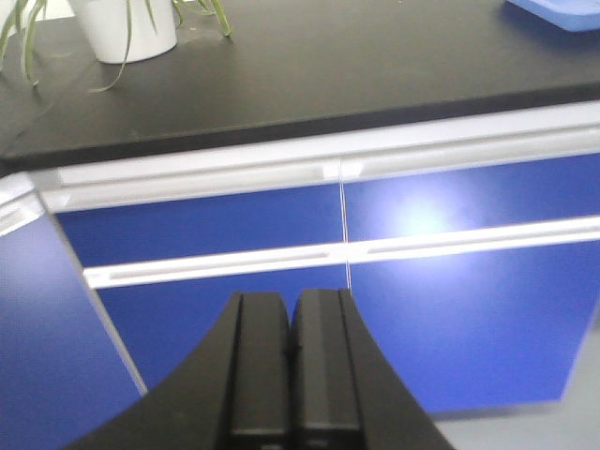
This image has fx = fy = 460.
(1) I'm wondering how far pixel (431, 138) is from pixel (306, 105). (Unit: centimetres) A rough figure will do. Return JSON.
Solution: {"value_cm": 15}
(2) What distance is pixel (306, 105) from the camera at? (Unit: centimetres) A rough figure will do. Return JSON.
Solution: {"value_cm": 53}
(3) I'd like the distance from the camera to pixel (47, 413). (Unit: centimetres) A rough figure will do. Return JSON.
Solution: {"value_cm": 74}
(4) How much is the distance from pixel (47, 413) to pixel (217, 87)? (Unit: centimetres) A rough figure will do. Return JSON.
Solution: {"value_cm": 58}
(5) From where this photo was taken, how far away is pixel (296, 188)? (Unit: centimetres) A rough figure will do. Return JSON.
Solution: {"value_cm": 58}
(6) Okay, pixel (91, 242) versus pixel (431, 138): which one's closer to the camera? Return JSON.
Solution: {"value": "pixel (431, 138)"}
